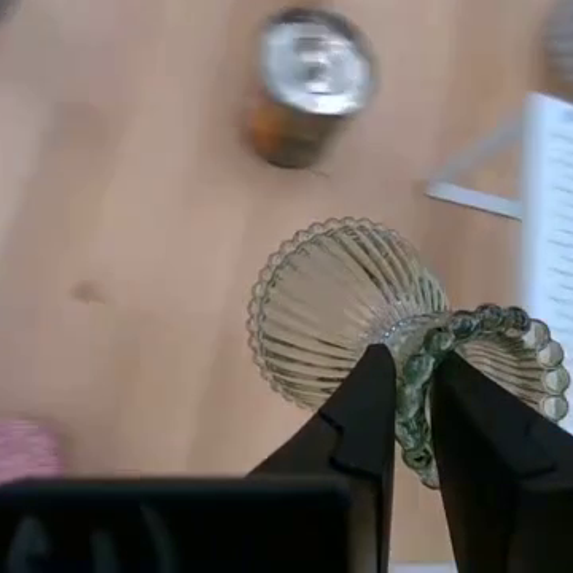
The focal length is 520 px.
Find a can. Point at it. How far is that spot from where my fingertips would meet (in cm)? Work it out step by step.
Where the fingertips would meet: pixel (416, 373), depth ≈ 10.9 cm
Can: pixel (317, 74), depth ≈ 31.8 cm
Ahead = object depth − fingertip depth = 31.8 − 10.9 = 20.9 cm
Right of the fingertips ≈ -4.0 cm
Down from the fingertips ≈ -14.8 cm
Distance = √(ahead² + right² + down²) = √(20.9² + (-4.0)² + (-14.8)²) = 25.9 cm
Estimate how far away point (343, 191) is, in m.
0.410
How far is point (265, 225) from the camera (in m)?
0.383
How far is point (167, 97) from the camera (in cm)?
37.2
